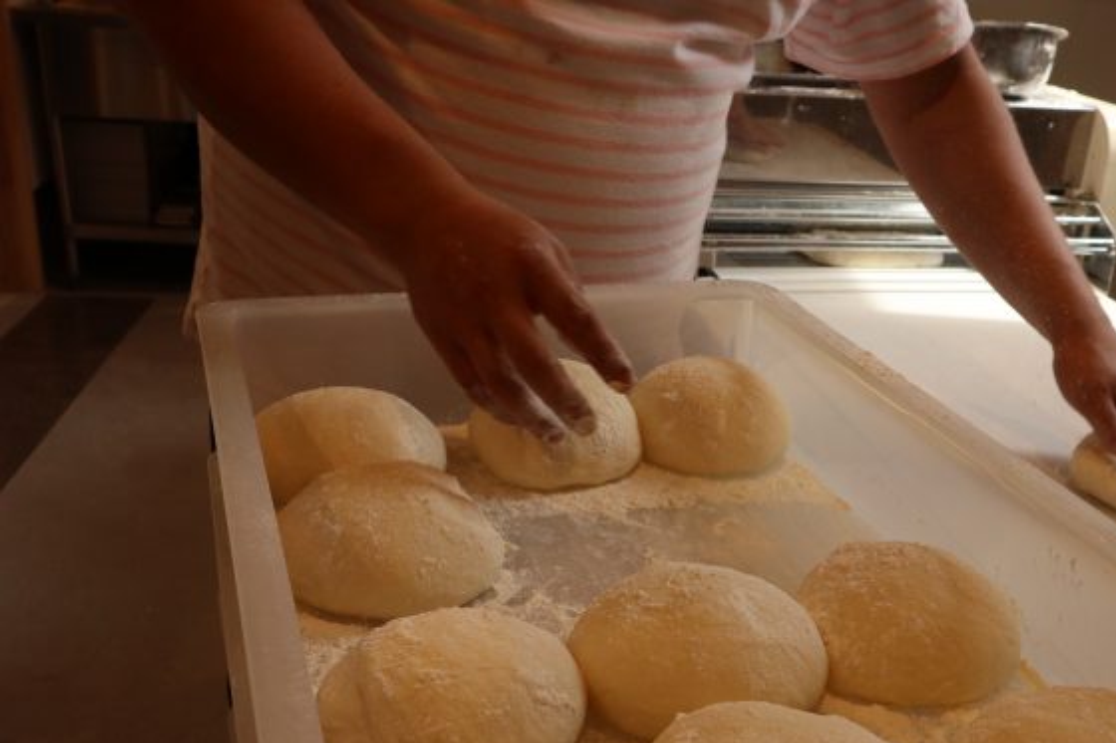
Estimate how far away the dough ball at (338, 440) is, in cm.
98.0
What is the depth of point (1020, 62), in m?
2.037
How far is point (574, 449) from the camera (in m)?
1.041
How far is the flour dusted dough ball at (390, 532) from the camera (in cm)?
86.4
